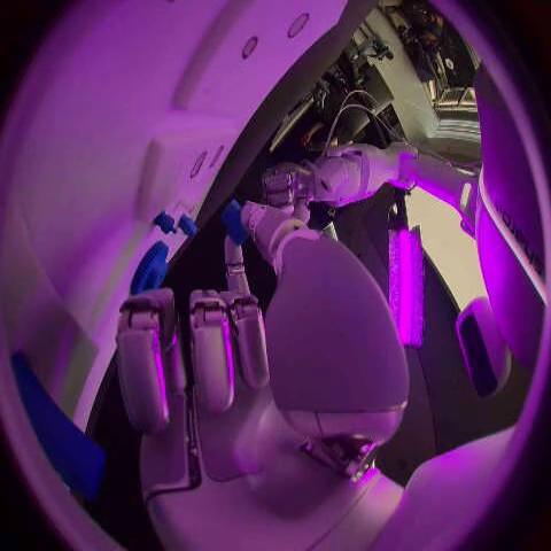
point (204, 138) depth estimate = 3.7 in
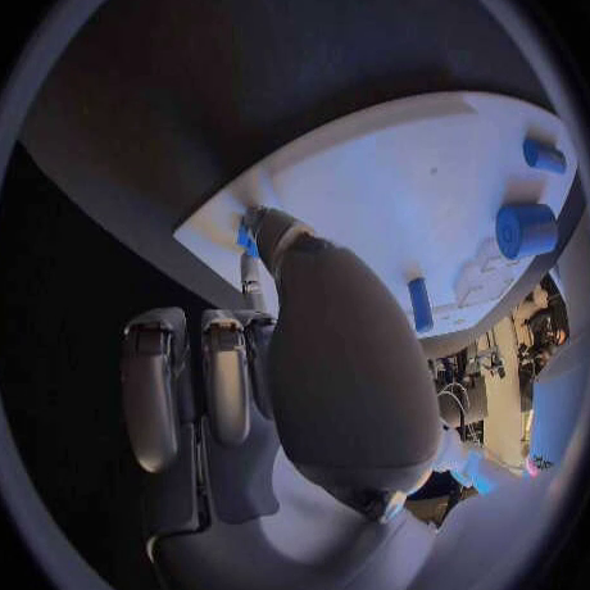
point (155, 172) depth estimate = 3.3 in
